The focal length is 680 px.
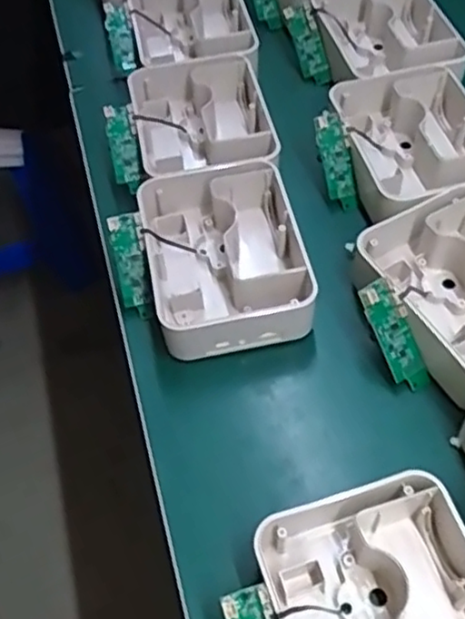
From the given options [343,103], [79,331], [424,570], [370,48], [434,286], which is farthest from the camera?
[79,331]

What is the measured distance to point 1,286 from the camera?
1.263 metres

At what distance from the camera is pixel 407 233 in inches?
18.25

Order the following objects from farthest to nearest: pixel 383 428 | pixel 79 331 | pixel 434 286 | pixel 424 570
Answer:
pixel 79 331, pixel 434 286, pixel 383 428, pixel 424 570

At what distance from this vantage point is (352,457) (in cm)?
39.6

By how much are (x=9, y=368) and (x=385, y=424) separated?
0.999 meters

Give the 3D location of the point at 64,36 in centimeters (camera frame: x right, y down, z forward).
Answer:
(-15.9, -25.9, 64.1)

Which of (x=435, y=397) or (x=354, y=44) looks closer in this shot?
(x=435, y=397)

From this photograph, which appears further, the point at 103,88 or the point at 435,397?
the point at 103,88

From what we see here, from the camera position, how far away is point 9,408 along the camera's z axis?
1263 mm

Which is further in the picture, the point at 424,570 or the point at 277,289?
the point at 277,289

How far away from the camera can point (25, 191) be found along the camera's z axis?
1.134m

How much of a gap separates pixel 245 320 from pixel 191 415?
67 mm

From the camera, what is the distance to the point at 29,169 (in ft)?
3.636

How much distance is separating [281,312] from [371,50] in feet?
1.000

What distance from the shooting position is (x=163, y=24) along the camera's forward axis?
608mm

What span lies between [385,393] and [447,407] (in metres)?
0.037

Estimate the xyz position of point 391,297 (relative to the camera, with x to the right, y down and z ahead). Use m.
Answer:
(0.095, -0.007, 0.407)

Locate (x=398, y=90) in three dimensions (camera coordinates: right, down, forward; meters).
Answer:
(0.126, -0.167, 0.517)

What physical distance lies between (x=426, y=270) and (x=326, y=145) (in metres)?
0.118

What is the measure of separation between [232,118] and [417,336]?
0.261m

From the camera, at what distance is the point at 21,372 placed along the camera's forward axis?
126.6 centimetres

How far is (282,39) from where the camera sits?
2.050 ft
